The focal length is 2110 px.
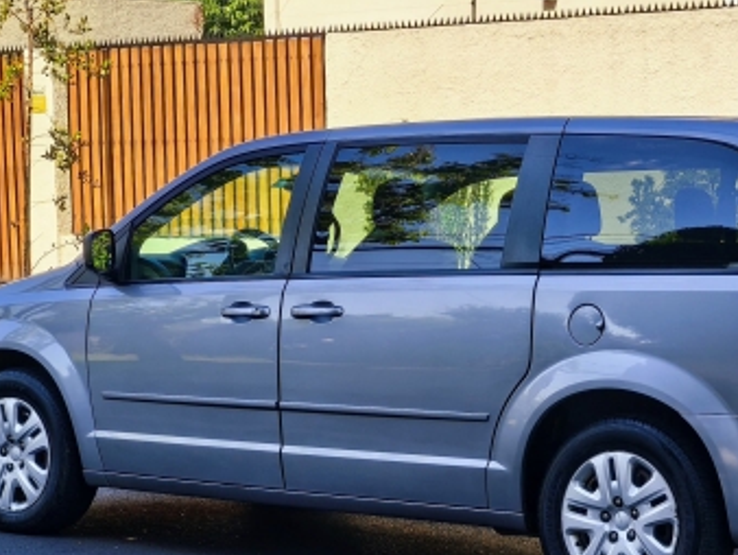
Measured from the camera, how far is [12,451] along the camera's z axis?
30.1 feet

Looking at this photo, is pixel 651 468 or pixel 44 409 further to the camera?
pixel 44 409

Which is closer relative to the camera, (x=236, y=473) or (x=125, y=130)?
(x=236, y=473)

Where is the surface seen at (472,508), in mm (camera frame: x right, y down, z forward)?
(376, 836, 7629)

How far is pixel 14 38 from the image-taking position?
31176 mm

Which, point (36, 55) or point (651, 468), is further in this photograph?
point (36, 55)

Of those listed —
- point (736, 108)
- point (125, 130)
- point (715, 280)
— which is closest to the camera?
point (715, 280)

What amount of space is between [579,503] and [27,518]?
283 centimetres

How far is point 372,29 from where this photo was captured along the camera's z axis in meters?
19.6

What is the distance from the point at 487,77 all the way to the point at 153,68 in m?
4.13

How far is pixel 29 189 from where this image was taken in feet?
74.2

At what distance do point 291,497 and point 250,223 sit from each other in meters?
1.13

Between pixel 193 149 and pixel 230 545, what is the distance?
12467 mm

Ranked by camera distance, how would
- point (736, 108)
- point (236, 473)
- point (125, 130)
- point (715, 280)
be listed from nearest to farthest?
point (715, 280)
point (236, 473)
point (736, 108)
point (125, 130)

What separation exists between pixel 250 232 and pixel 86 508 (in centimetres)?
153

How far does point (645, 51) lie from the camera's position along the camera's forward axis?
17784 mm

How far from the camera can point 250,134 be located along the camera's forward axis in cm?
2078

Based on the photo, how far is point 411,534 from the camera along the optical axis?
30.4 ft

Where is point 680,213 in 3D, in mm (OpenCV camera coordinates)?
(1072, -223, 7235)

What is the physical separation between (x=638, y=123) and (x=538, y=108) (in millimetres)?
10985

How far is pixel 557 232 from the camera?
7.52 meters

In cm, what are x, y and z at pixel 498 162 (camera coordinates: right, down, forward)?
(48, -42, 780)

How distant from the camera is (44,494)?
901 centimetres
